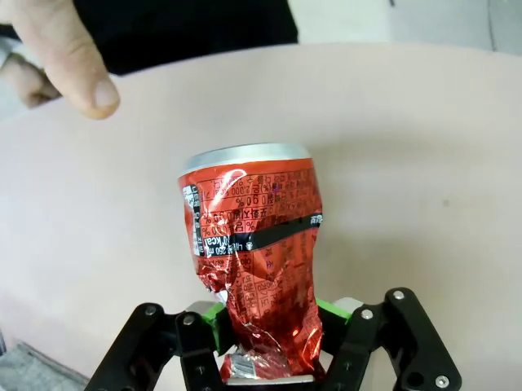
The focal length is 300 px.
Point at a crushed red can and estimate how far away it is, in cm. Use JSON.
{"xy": [254, 207], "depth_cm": 9.5}
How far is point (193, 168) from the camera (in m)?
0.100
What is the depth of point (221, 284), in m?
0.101
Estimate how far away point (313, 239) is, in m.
0.109
